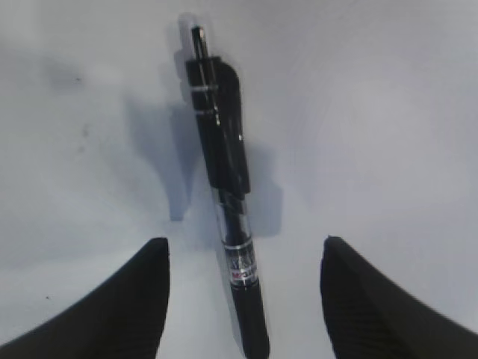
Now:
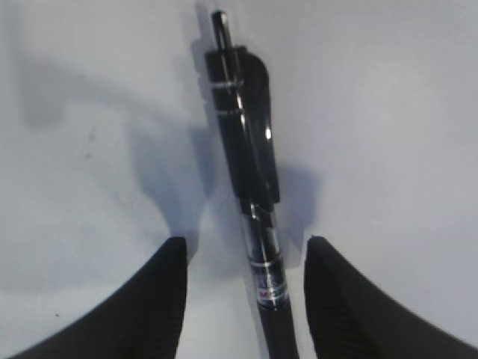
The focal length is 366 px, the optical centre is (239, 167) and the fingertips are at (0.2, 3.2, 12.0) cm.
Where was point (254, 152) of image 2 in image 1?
[227, 148]
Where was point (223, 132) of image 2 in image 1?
[201, 130]
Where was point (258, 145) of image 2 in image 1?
[230, 142]
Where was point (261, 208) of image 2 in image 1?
[234, 196]
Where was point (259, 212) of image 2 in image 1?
[232, 200]
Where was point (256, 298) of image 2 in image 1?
[229, 278]
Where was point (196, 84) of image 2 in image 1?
[177, 87]
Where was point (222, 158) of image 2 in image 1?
[200, 153]
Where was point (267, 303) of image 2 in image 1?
[239, 283]
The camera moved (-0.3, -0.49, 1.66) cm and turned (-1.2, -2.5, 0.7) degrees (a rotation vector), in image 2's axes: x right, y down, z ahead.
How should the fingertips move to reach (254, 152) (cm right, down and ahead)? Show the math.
Match in image 1: (227, 148)
Lens distortion: small
Corrected for the turn = (227, 148) rotated by (1.2, 2.5, -0.7) degrees = (243, 140)
Parallax in y = 140 − 152 = -12 px
Pixels from centre = 140 − 167 = -27 px
Depth = (focal length × move down − pixels from centre × move ahead) ÷ parallax = (366 × (-0.49) − (-27) × 1.66) ÷ (-12) = (-179.34 − (-44.82)) ÷ (-12) = -134.52 ÷ (-12) = 11.2 cm
Right of the camera = (x − centre x) × depth ÷ focal length = (254 − 239) × 11.2 ÷ 366 = 0.5 cm
Down from the camera = (y − centre y) × depth ÷ focal length = (152 − 167) × 11.2 ÷ 366 = -0.5 cm
Offset = (right, down, depth) − fingertips = (0.5, -0.5, 11.2) − (0.2, 3.2, 12.0) = (0.3, -3.7, -0.8) cm
Would closing now pinch that exact spot? no
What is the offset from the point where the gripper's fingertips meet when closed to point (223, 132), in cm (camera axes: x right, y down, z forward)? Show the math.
Match in image 1: (201, 130)
Lens distortion: small
Corrected for the turn = (201, 130) rotated by (1.2, 2.5, -0.7) degrees = (217, 123)
Parallax in y = 123 − 132 = -9 px, too small to triangulate
Depth by eye ≈ 10.6 cm
Right of the camera = (x − centre x) × depth ÷ focal length = (223 − 239) × 10.6 ÷ 366 = -0.5 cm
Down from the camera = (y − centre y) × depth ÷ focal length = (132 − 167) × 10.6 ÷ 366 = -1.0 cm
Offset = (right, down, depth) − fingertips = (-0.5, -1.0, 10.6) − (0.2, 3.2, 12.0) = (-0.7, -4.2, -1.4) cm
Would closing now pinch that exact spot? no
